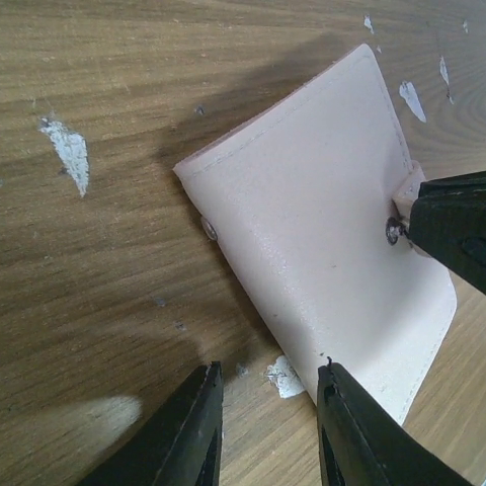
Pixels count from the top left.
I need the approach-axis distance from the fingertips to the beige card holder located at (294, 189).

0.9 in

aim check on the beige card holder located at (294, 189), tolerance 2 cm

no

